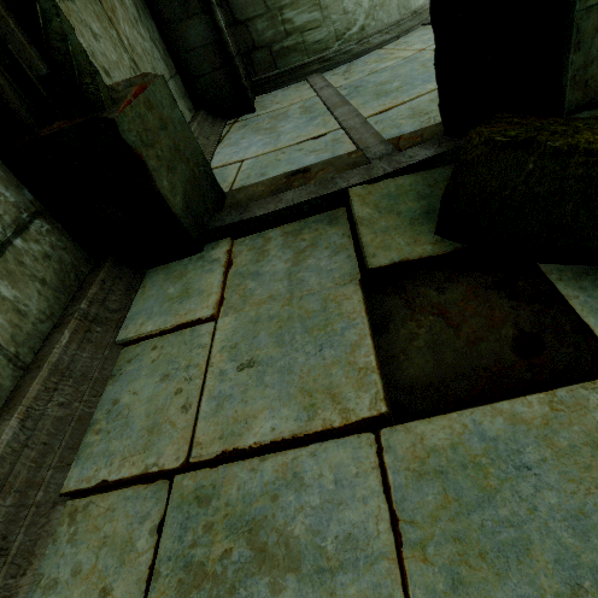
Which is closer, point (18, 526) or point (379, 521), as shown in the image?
point (379, 521)

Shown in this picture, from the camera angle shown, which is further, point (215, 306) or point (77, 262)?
point (77, 262)

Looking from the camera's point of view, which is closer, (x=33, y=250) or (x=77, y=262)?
(x=33, y=250)

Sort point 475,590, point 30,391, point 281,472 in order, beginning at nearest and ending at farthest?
point 475,590 → point 281,472 → point 30,391

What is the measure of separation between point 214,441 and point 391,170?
6.20 ft

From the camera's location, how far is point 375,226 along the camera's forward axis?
6.90 ft

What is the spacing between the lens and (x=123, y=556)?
1.38 m

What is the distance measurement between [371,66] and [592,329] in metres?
4.94

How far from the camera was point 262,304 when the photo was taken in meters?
2.10

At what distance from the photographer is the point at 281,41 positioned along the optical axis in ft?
18.5

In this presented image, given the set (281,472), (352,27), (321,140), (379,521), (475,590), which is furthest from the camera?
(352,27)

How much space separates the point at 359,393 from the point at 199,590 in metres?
0.78

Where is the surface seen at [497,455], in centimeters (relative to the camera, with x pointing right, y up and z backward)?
(61, -48, -114)

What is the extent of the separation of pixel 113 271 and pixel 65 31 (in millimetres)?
1325

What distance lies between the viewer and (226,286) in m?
2.34

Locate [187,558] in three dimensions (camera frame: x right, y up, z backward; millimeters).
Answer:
(-347, -823, -1269)

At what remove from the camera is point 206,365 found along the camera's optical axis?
1880mm

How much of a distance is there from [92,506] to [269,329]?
972mm

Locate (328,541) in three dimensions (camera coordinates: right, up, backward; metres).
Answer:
(0.09, -0.72, -1.15)

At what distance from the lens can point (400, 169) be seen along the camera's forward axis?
95.5 inches

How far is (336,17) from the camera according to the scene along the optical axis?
18.2ft

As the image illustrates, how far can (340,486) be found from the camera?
1249 millimetres

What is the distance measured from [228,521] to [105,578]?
0.45m
